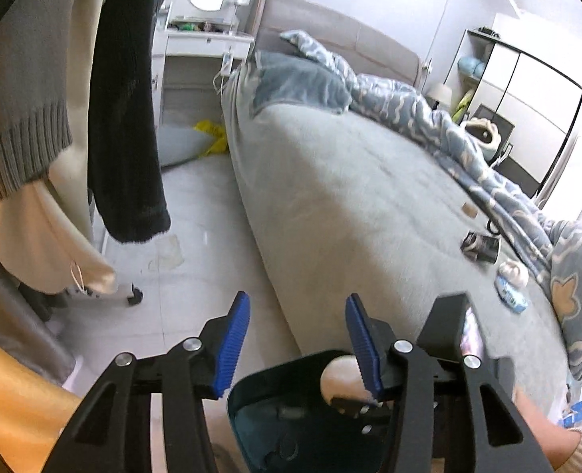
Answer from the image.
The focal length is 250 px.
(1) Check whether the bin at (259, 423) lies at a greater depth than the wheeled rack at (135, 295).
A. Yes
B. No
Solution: B. No
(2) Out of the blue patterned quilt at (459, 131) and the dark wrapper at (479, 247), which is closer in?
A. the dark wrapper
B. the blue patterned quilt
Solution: A. the dark wrapper
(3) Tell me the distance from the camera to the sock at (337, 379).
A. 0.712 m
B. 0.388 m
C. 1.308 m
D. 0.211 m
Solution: D. 0.211 m
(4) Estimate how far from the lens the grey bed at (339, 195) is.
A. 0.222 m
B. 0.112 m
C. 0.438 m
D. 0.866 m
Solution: C. 0.438 m
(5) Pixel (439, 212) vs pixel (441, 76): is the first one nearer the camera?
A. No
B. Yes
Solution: B. Yes
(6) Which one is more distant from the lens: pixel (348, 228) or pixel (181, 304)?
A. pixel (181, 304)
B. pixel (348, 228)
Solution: A. pixel (181, 304)
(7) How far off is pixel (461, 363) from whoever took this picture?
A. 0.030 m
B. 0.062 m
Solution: B. 0.062 m
